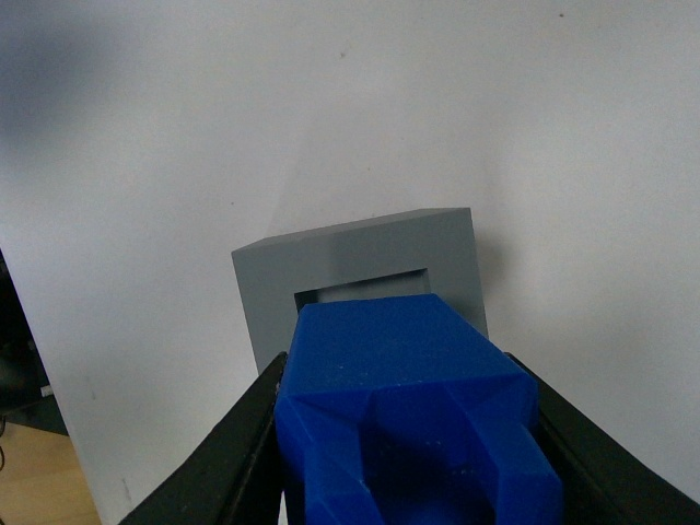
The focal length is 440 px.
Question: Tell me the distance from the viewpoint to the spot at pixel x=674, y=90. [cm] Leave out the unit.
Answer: 24.5

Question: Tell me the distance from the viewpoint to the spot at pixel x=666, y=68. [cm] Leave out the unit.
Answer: 24.3

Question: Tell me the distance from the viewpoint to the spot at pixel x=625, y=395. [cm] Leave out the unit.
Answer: 25.9

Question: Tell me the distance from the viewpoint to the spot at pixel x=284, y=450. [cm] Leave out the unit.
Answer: 7.2

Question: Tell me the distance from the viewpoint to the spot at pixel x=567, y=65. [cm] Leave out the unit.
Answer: 23.8

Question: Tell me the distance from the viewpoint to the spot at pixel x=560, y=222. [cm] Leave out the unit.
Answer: 24.6

